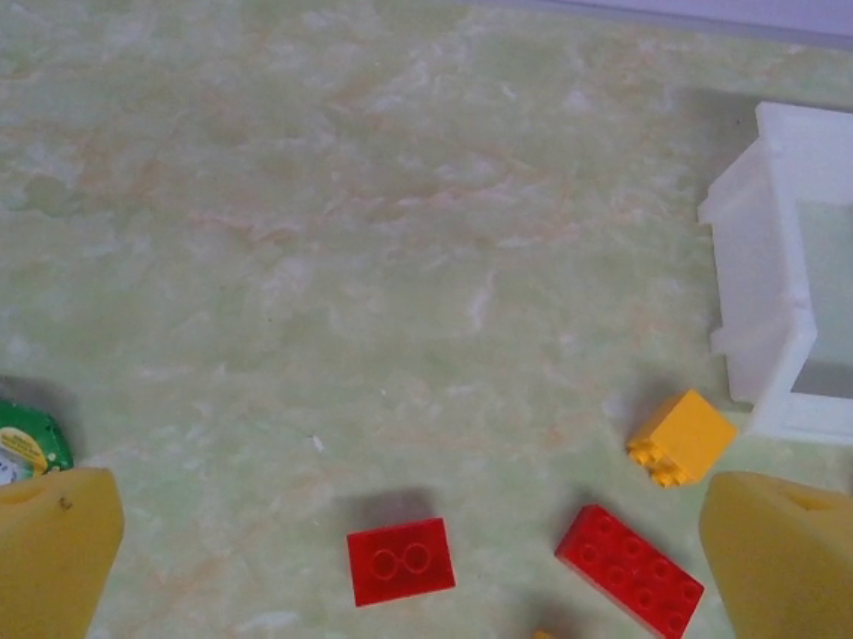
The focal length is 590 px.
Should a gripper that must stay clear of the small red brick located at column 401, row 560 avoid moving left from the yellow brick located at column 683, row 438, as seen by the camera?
yes
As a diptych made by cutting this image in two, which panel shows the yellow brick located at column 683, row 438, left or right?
right
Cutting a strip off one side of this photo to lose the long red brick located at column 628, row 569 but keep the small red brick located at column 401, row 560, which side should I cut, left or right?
right
